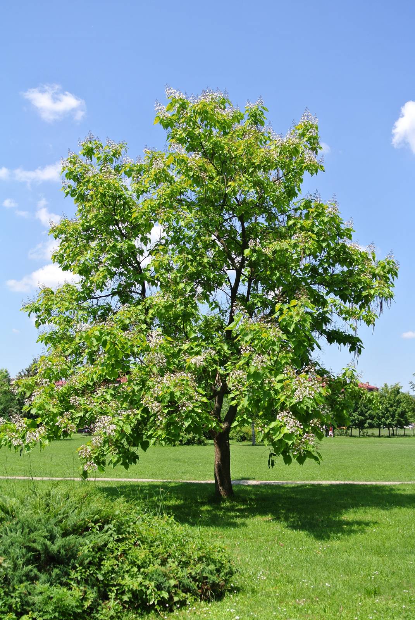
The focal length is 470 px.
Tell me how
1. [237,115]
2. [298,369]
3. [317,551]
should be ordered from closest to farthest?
[317,551], [298,369], [237,115]

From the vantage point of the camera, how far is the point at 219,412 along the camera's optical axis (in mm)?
12438

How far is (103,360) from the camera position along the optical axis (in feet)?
30.7

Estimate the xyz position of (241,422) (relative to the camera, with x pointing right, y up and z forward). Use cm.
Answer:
(67, -223, 927)

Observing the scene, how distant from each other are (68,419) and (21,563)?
15.1 feet

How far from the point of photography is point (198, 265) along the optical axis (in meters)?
11.2

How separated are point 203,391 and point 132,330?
197 cm

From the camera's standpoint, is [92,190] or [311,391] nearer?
[311,391]

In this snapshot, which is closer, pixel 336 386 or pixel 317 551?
pixel 317 551

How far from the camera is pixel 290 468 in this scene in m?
22.1

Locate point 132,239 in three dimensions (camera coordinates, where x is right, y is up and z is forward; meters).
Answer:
(-1.82, 1.70, 11.36)

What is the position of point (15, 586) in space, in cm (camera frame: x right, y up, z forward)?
(-205, -295, 502)

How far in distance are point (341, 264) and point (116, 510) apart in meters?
7.87

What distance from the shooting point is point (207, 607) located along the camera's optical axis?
18.0 feet

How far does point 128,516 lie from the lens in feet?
21.4

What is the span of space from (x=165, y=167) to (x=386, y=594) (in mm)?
9818

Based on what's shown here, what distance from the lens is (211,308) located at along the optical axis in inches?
492

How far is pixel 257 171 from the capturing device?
38.0 feet

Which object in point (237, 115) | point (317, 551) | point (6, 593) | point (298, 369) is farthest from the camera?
point (237, 115)

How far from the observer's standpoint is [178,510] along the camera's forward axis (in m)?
11.2

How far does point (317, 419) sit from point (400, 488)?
8408mm

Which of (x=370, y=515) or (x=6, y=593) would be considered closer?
(x=6, y=593)

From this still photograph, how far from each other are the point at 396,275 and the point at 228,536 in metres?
6.75
